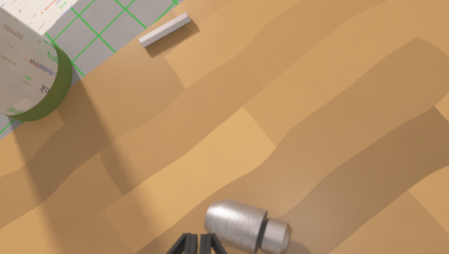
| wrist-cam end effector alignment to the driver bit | left: 30 millimeters, up: 48 millimeters |
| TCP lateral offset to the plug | right: 20 millimeters |
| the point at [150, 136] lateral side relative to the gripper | left |
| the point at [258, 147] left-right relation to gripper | right |
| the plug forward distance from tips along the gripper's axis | 27 millimeters |
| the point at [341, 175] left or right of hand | right |
